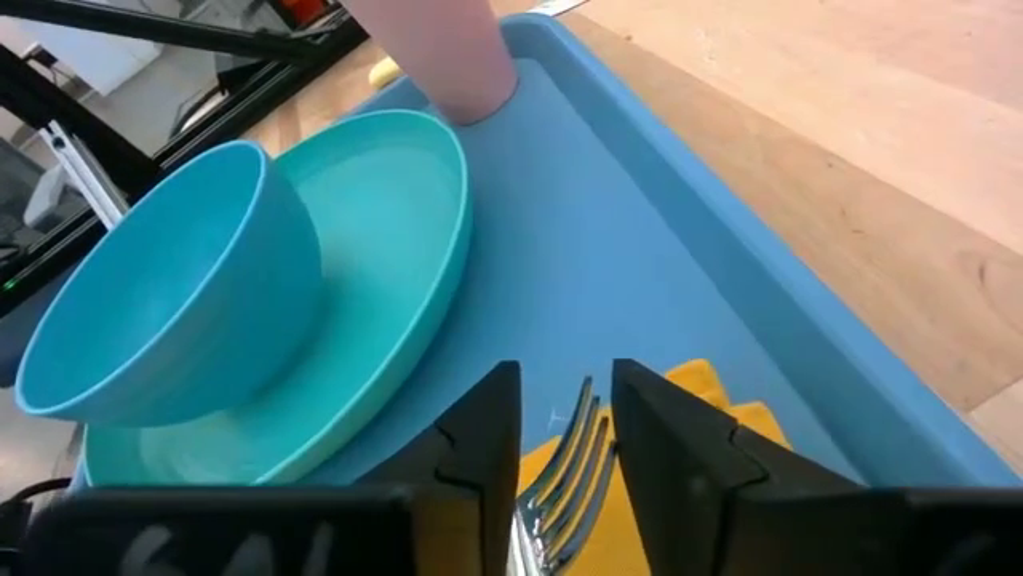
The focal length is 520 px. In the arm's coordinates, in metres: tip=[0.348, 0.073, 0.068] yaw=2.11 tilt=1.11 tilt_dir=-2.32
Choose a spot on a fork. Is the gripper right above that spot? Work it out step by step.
Fork: at (560, 503)
Going straight down, the gripper lands at: (664, 482)
Offset right in the picture ≈ -0.023 m
Offset up in the picture ≈ -0.009 m
Picture right, in the arm's axes = (cos(yaw), sin(yaw)) = (cos(2.11), sin(2.11)) = (-0.513, 0.858)
Picture up, in the arm's axes = (-sin(yaw), cos(yaw)) = (-0.858, -0.513)
Move = offset right × picture right + offset up × picture up = -0.023 × (-0.513, 0.858) + (-0.009) × (-0.858, -0.513) = (0.020, -0.015) m
Target = tip + move = (0.348, 0.073) + (0.020, -0.015) = (0.368, 0.058) m
Distance to move = √(0.020² + (-0.015)²) = 0.025 m
Lined up (within 0.02 m)? 0.025 ≥ 0.02, so no
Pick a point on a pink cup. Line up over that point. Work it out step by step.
Pink cup: at (438, 34)
Going straight down, the gripper lands at: (664, 482)
Offset right in the picture ≈ -0.065 m
Offset up in the picture ≈ 0.235 m
Picture right, in the arm's axes = (cos(yaw), sin(yaw)) = (cos(2.11), sin(2.11)) = (-0.513, 0.858)
Picture up, in the arm's axes = (-sin(yaw), cos(yaw)) = (-0.858, -0.513)
Move = offset right × picture right + offset up × picture up = -0.065 × (-0.513, 0.858) + 0.235 × (-0.858, -0.513) = (-0.168, -0.176) m
Target = tip + move = (0.348, 0.073) + (-0.168, -0.176) = (0.180, -0.103) m
Distance to move = √((-0.168)² + (-0.176)²) = 0.243 m
Lined up already (within 0.02 m)? 0.243 ≥ 0.02, so no
